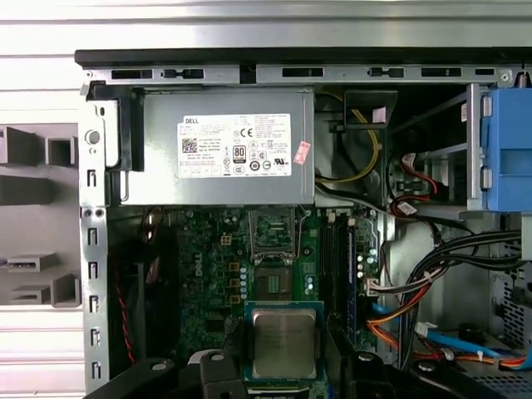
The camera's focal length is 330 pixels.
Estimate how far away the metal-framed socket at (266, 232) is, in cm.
36.8
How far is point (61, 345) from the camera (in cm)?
38.6
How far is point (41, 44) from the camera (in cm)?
38.0
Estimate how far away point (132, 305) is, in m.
0.228
